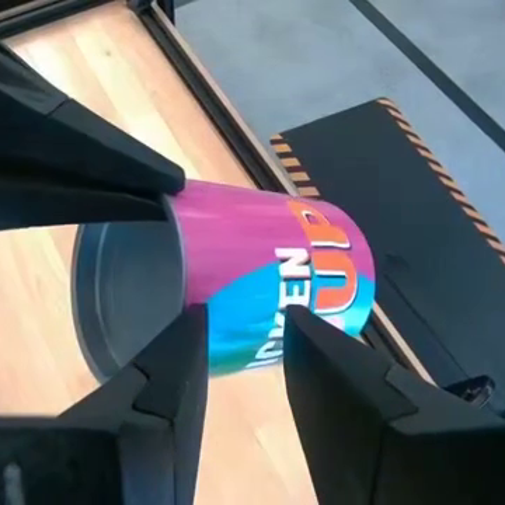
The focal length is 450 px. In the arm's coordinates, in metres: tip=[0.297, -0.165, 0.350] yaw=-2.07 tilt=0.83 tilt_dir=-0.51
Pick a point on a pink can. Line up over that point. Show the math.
Pink can: pixel (271, 267)
Going straight down, the gripper lands at: (241, 334)
Gap right in the image ≈ 0.008 m
Gap up in the image ≈ 0.018 m
Image right, in the arm's axes = (cos(yaw), sin(yaw)) = (cos(-2.07), sin(-2.07)) = (-0.479, -0.878)
Image up, in the arm's axes = (-sin(yaw), cos(yaw)) = (0.878, -0.479)
Move = gap right × image right + gap up × image up = 0.008 × (-0.479, -0.878) + 0.018 × (0.878, -0.479) = (0.012, -0.016) m
Goal = tip + move = (0.297, -0.165) + (0.012, -0.016) = (0.309, -0.181) m
Distance to move = √(0.012² + (-0.016)²) = 0.02000 m
Lined up already (within 0.02 m)? 0.02000 ≥ 0.02, so no
